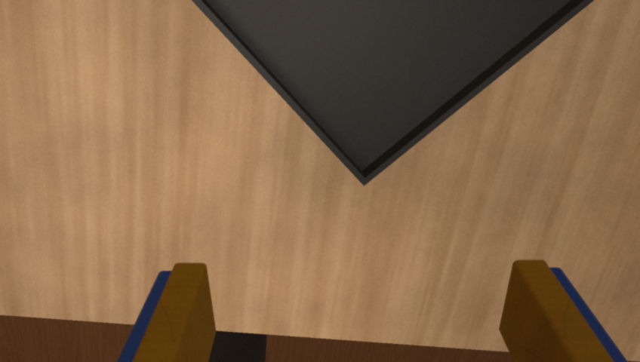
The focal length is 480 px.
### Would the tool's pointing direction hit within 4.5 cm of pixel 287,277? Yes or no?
No.

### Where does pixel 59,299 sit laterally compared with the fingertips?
15.1 cm left.

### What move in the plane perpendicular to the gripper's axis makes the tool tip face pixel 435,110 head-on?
4.4 cm right, 1.7 cm up.

